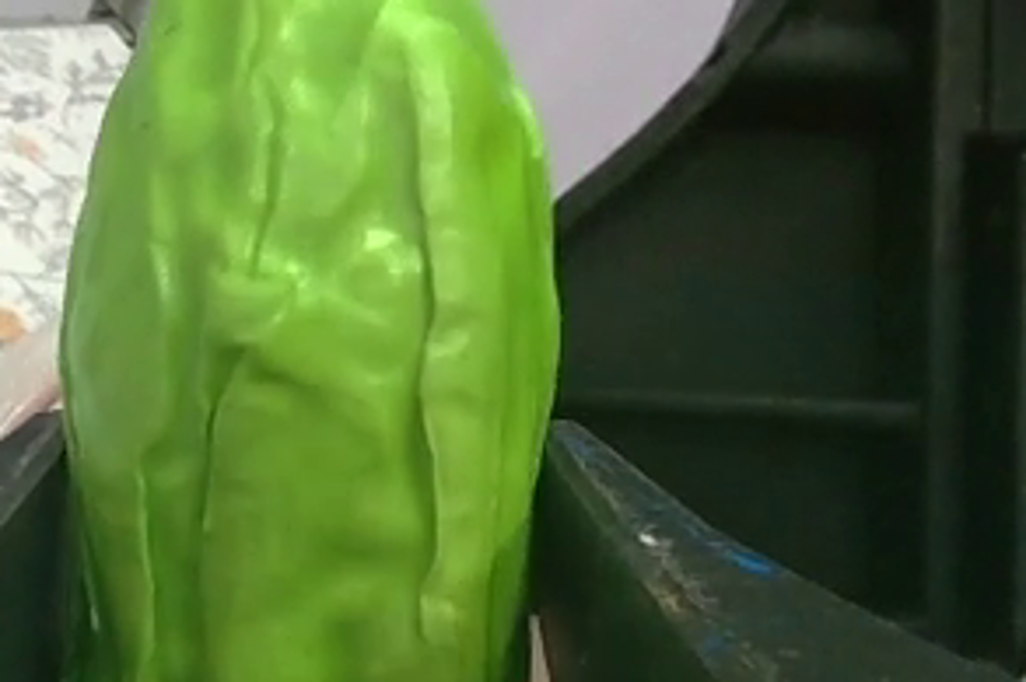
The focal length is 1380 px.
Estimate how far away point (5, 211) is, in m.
0.65
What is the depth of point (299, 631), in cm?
11.0
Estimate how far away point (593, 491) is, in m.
0.12
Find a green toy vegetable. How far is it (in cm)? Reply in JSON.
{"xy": [295, 487], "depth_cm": 10.9}
